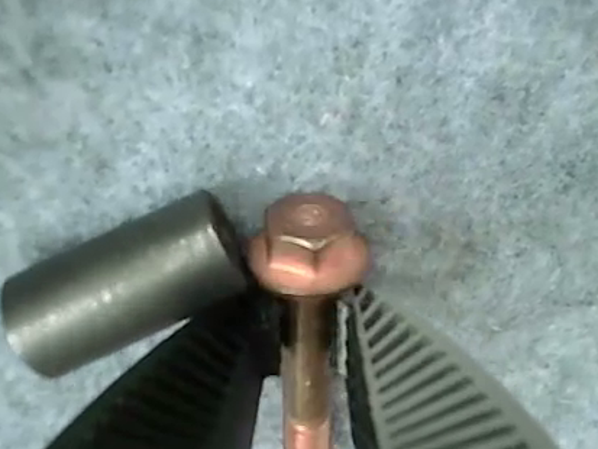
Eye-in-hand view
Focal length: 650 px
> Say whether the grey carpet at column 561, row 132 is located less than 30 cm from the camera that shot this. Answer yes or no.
Yes.
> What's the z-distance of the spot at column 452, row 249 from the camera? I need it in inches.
~4.9 in.
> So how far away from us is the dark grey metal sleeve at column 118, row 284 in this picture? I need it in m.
~0.097 m.
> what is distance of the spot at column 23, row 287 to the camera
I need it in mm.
~98 mm.
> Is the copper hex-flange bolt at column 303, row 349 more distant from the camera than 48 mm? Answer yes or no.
Yes.
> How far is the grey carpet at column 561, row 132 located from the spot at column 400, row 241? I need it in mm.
~35 mm.
